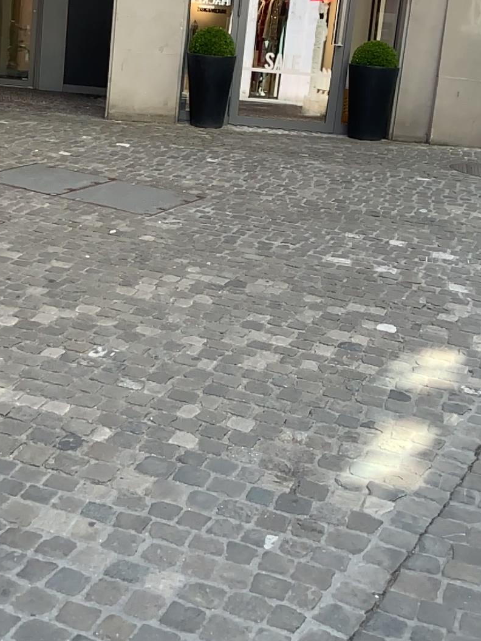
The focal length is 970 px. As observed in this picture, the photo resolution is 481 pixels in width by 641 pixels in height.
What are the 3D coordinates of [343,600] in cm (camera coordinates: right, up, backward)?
(24, -66, -239)

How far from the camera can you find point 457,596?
8.04 feet

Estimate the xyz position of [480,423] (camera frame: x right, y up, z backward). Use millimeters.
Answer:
(801, -340, -3380)

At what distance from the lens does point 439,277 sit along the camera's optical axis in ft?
16.2

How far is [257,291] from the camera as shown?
14.9 ft

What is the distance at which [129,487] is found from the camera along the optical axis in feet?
9.09

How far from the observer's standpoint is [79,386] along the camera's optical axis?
3.35 metres

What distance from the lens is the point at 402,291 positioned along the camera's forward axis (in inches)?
185

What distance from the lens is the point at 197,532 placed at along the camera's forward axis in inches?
102

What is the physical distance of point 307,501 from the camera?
280 cm

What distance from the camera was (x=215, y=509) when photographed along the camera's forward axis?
8.88ft

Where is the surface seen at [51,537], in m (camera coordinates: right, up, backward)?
(-0.48, -0.55, -2.50)
